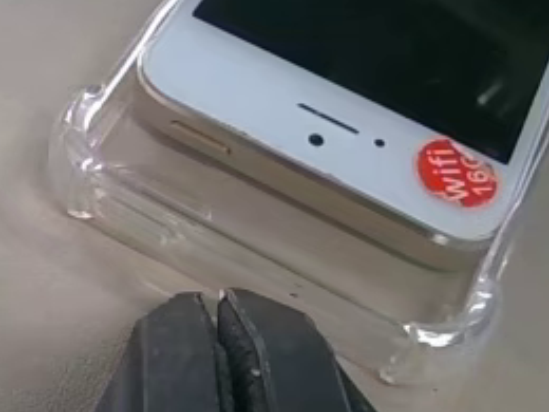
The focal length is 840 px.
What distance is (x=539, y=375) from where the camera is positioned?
11.2 centimetres

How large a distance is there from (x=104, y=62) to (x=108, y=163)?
0.02m

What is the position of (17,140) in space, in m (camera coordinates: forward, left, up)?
(0.110, 0.035, 0.009)

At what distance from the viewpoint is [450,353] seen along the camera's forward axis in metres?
0.11

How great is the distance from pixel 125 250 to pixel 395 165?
37 millimetres

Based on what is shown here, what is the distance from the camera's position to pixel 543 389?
111 millimetres

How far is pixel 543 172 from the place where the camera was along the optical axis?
0.14 meters

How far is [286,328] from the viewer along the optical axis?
0.09m

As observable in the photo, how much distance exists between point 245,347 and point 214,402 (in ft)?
0.04

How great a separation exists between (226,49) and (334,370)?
55 mm

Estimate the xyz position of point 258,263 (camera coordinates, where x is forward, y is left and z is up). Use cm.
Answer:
(10.9, 0.2, -0.7)

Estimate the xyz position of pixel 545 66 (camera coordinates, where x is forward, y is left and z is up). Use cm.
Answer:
(13.0, -3.8, 2.0)

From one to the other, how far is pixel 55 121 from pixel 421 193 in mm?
49

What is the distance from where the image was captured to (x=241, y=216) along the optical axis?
112 millimetres

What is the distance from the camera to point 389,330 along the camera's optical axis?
10.7cm

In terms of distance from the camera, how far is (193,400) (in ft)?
0.23

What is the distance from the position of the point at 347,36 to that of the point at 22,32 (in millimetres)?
47

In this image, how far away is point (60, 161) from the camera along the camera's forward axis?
0.352 feet
